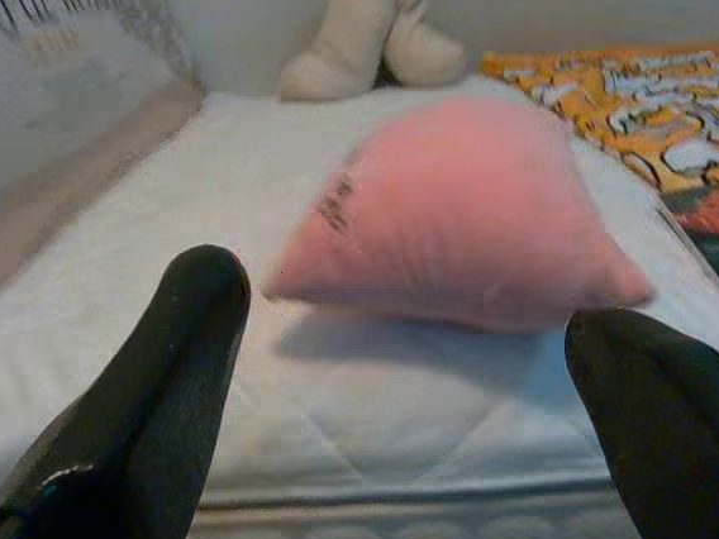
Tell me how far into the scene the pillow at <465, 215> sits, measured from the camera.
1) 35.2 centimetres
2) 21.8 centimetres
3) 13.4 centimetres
1)
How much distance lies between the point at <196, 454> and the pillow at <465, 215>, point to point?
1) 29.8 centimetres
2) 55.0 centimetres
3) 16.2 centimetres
1)
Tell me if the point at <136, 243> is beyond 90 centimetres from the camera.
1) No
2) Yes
1)
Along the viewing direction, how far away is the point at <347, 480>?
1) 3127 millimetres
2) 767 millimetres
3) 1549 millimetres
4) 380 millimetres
4)
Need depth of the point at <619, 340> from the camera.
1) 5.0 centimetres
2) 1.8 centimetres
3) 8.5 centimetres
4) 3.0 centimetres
3)
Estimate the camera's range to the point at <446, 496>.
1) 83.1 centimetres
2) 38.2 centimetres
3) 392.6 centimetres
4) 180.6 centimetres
2)
